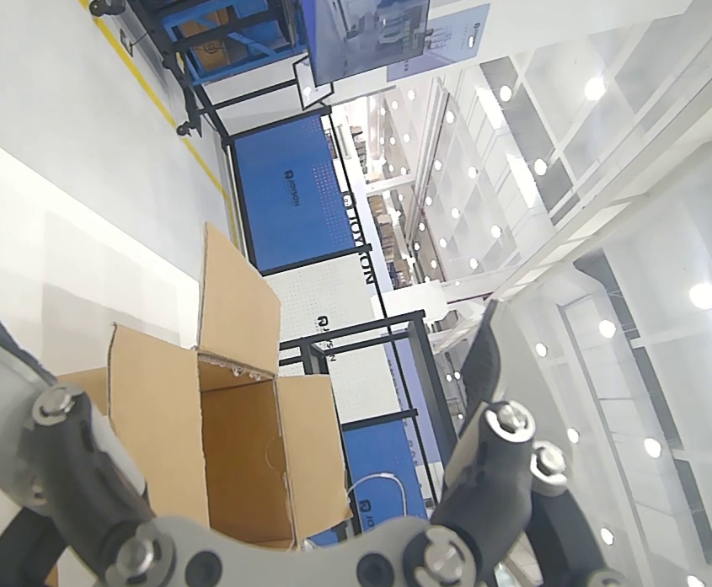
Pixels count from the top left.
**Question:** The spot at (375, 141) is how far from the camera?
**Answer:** It's 5.60 metres away.

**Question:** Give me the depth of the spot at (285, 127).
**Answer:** Maybe 3.85 metres.

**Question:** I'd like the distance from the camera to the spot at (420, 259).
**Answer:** Its depth is about 6.05 metres.

